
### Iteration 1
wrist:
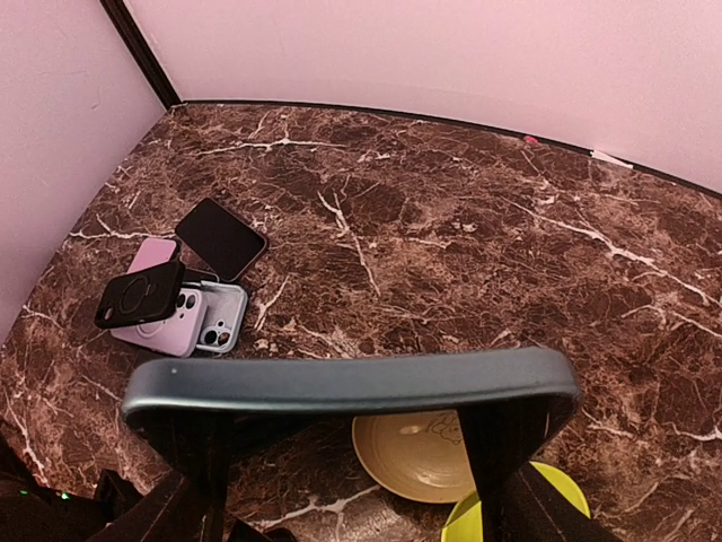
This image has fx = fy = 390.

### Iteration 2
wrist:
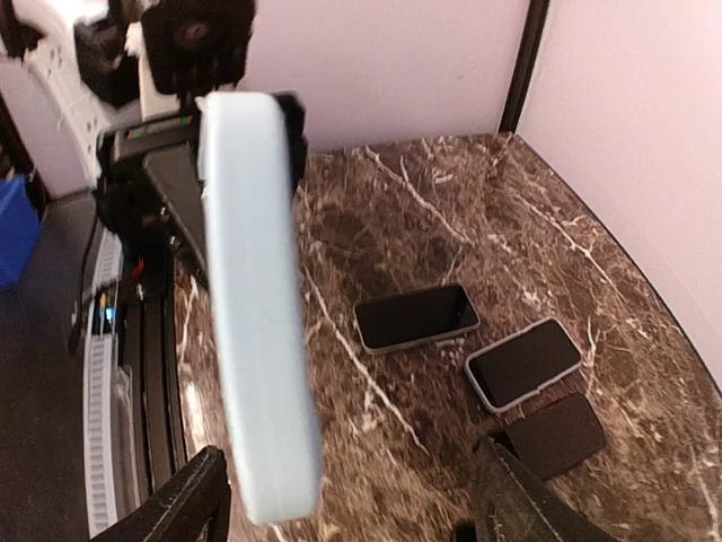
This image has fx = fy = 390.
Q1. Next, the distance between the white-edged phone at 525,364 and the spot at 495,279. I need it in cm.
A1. Roughly 13.6 cm.

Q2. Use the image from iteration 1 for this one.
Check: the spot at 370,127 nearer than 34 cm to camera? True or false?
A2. False.

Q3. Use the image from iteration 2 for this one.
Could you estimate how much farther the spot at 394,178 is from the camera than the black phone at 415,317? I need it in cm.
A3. Roughly 18.1 cm.

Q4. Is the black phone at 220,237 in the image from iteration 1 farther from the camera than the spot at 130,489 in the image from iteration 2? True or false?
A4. True.

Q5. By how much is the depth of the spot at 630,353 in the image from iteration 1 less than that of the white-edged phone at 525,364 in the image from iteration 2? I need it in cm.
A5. 10.7 cm.

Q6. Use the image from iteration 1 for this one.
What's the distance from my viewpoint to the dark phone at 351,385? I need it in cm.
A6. Roughly 5.1 cm.

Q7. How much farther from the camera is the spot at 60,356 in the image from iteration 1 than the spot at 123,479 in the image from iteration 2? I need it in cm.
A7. 12.7 cm.

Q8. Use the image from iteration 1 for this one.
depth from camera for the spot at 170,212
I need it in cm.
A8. Roughly 53.2 cm.

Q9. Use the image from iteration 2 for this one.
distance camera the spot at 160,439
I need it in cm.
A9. Roughly 35.2 cm.

